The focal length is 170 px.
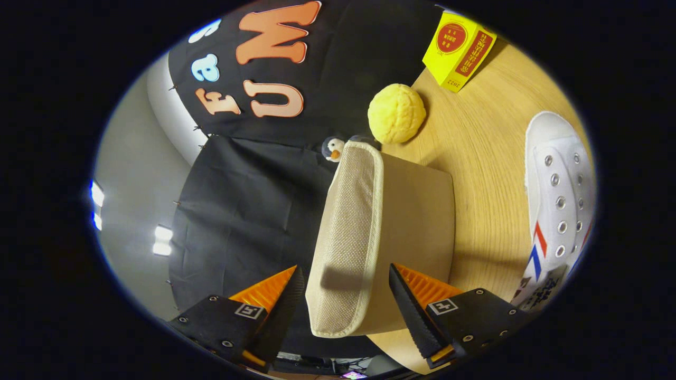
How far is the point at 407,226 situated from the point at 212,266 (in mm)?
1121

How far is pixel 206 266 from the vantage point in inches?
28.74

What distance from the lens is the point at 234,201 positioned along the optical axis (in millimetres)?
926

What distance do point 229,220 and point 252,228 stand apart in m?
0.16

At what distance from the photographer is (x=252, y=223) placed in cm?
89.7

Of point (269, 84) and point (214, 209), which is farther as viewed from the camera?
point (214, 209)

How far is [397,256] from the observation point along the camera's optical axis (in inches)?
6.46

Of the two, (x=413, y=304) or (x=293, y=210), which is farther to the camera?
(x=293, y=210)

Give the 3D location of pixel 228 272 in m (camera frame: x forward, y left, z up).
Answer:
(0.756, 0.667, -0.505)

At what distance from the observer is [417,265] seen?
169mm

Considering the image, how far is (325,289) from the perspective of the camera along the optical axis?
0.13 metres

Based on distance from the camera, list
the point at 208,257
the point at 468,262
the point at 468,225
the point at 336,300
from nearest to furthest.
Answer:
the point at 336,300, the point at 468,262, the point at 468,225, the point at 208,257

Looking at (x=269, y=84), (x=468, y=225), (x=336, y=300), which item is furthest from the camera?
(x=269, y=84)

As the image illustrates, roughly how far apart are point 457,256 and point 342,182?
18.4 cm

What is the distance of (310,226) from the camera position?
3.133 feet

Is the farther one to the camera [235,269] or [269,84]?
[235,269]

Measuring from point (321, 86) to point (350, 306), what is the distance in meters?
0.78

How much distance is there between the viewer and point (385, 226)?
169mm

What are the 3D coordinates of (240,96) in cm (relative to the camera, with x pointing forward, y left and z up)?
(62.7, 53.4, 59.8)

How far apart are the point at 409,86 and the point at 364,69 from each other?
17.7 cm

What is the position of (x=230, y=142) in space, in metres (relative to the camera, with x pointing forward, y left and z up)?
(1.075, 0.873, 0.483)

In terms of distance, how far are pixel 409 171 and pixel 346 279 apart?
158 mm

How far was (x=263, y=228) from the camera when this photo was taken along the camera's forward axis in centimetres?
89.7
